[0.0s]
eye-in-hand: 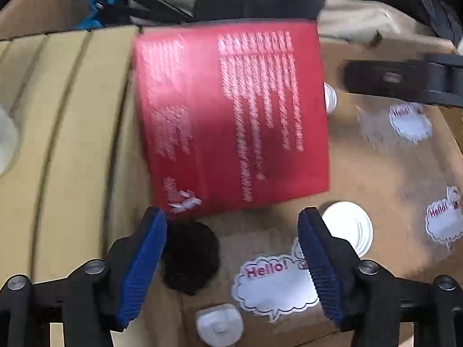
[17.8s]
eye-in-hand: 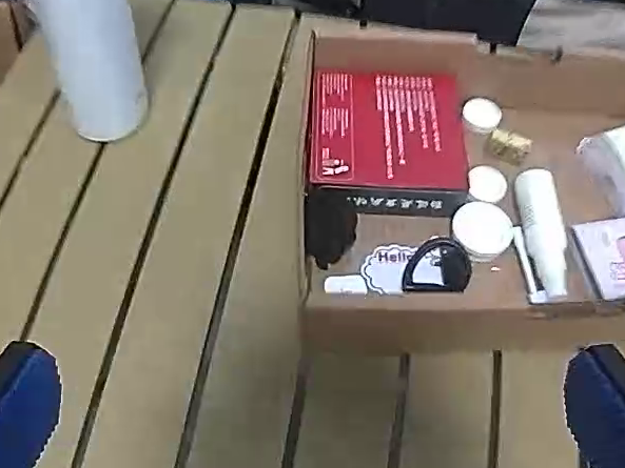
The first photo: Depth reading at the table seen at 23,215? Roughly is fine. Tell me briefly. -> Somewhere near 7 inches.
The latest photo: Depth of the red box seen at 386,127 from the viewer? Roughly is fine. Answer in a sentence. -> I'd estimate 17 inches.
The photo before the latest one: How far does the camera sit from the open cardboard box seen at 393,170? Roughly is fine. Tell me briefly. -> Estimated at 8 inches.
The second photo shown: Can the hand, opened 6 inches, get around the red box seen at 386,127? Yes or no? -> yes
